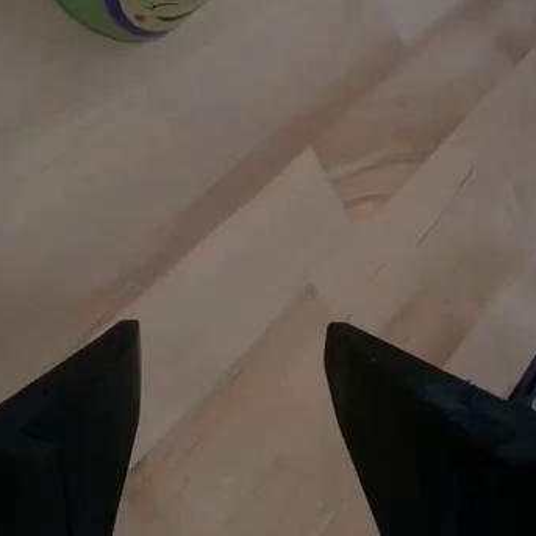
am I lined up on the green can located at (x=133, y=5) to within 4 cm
nope
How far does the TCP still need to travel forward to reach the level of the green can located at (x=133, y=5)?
About 6.8 cm.
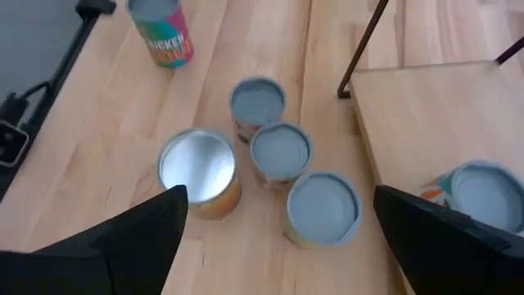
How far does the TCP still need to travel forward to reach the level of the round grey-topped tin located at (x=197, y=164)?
About 11.3 cm.
